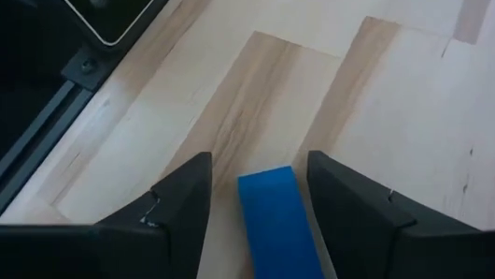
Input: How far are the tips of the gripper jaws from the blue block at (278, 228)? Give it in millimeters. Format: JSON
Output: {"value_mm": 35}
